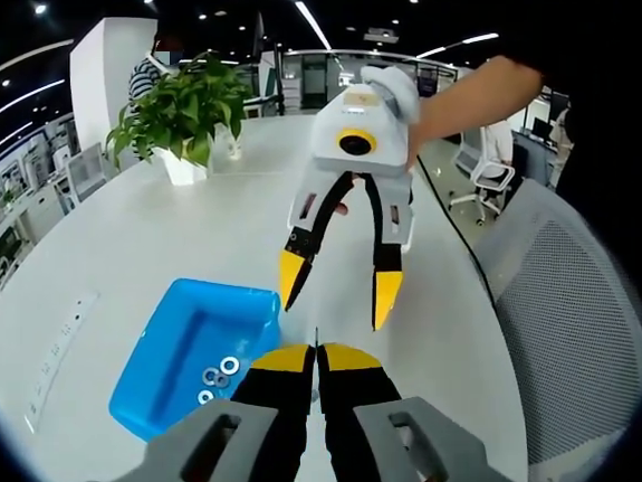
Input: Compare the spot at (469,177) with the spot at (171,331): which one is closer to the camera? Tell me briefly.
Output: The spot at (171,331) is closest.
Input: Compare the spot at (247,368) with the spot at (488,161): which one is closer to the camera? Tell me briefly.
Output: The spot at (247,368) is closest.
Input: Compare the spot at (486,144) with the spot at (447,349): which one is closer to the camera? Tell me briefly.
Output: The spot at (447,349) is closest.
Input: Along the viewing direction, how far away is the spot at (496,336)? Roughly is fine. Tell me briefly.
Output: The spot at (496,336) sits about 21 cm away.
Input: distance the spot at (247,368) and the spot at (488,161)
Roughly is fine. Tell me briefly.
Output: Best guess: 194 cm.
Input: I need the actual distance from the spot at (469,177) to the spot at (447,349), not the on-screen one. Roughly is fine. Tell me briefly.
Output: I'd say 189 cm.
